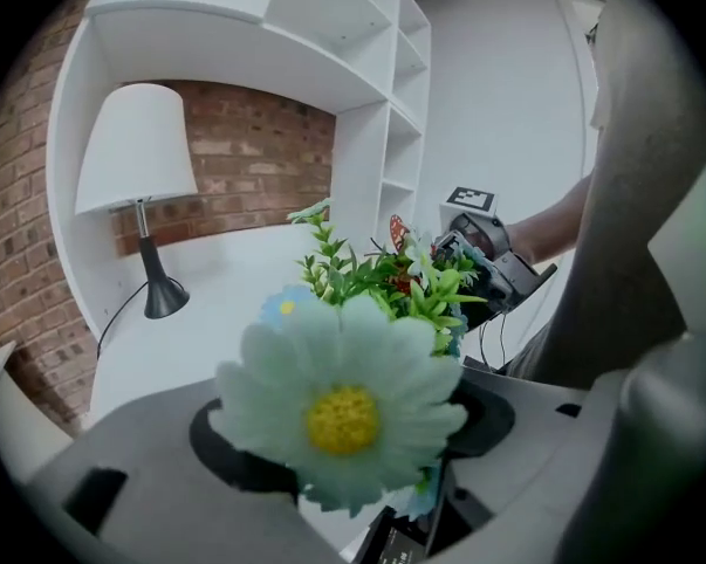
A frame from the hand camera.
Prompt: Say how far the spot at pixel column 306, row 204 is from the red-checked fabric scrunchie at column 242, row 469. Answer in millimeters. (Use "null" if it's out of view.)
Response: null

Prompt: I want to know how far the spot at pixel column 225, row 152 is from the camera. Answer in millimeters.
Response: 389 mm

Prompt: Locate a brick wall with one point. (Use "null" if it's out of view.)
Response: column 258, row 143

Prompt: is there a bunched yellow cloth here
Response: No

